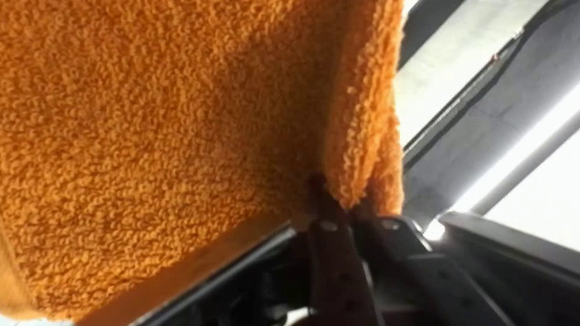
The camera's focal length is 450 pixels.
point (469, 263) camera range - 118 millimetres
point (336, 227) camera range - 123 millimetres
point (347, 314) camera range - 81 millimetres
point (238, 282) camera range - 107 millimetres
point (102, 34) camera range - 140 millimetres
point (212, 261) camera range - 104 millimetres
